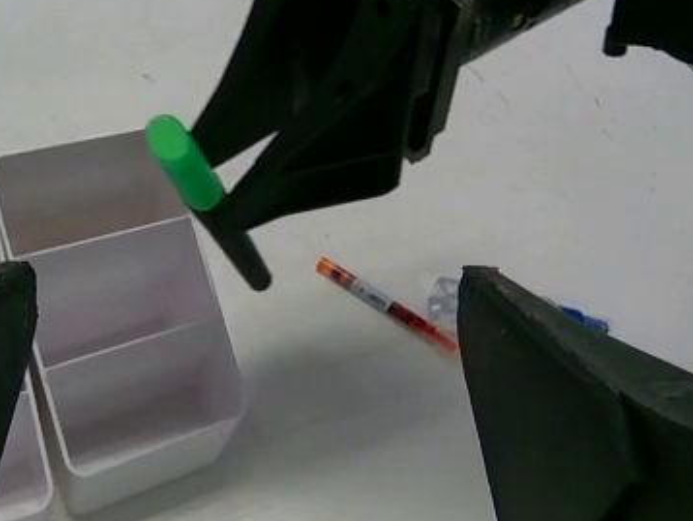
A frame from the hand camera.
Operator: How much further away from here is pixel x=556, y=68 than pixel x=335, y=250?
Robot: Something like 21.7 cm.
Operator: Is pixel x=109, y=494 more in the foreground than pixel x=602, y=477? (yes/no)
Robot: No
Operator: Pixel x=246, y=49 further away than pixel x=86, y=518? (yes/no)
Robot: No
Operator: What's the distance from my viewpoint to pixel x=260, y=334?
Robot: I'd estimate 50.3 cm.
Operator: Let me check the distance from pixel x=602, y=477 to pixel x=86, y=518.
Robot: ~37.7 cm
